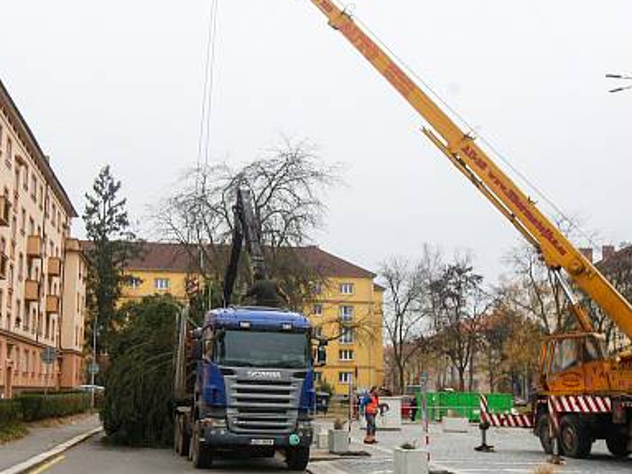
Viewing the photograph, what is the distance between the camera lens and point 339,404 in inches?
2681

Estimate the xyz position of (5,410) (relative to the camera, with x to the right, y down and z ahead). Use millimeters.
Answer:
(-8672, 4843, 27017)

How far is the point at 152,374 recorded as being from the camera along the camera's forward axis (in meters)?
25.7

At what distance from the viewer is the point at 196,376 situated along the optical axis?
20332 millimetres

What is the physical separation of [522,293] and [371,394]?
3663 centimetres

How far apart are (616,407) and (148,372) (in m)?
11.7

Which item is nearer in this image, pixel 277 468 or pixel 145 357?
pixel 277 468

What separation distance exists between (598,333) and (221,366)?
33.1 feet

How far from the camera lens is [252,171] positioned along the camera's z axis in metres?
44.5

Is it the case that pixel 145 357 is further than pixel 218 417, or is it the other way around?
pixel 145 357

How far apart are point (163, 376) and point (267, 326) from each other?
7.68m

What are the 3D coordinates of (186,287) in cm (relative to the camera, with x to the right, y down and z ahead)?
(-572, 221, 4281)

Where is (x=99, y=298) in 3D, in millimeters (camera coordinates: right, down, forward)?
(-15743, 4471, 70156)

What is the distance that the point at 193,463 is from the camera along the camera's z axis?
65.3ft

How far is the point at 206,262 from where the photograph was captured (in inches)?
1698

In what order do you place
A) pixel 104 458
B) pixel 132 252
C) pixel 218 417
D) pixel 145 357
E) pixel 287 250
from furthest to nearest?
pixel 132 252, pixel 287 250, pixel 145 357, pixel 104 458, pixel 218 417

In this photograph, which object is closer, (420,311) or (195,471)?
(195,471)

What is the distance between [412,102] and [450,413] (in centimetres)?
2184

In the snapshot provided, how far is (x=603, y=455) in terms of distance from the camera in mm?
24944

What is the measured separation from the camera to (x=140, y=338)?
26.6 m

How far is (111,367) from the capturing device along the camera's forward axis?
1037 inches

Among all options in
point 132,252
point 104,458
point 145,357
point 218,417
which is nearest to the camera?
point 218,417

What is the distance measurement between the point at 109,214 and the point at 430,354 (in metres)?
26.9
